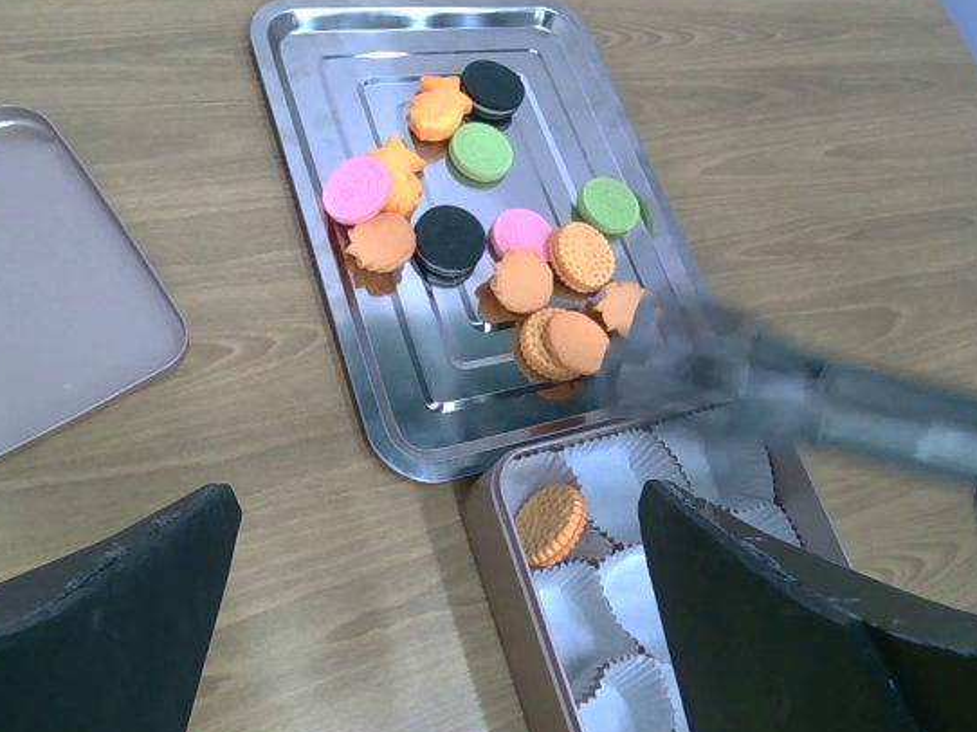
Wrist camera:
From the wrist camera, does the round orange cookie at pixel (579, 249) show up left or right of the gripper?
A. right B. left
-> A. right
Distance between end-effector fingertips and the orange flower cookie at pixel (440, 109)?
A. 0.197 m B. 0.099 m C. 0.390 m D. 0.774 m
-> C. 0.390 m
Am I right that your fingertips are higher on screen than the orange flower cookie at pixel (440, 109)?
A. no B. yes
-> A. no
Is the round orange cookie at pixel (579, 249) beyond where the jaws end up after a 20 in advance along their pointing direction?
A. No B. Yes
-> A. No
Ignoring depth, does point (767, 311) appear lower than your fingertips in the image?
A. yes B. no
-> B. no
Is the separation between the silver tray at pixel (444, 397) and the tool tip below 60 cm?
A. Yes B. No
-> A. Yes
